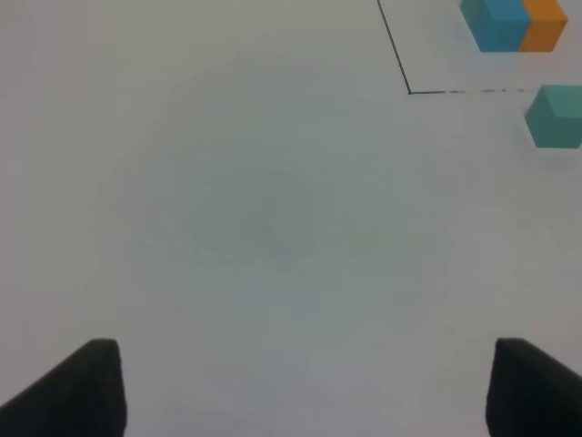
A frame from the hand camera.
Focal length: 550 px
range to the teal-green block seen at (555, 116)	45.5 cm
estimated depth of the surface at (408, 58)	54.2 cm
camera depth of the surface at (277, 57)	53.4 cm
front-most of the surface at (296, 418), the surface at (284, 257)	The surface at (296, 418)
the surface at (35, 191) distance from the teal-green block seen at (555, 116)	41.6 cm
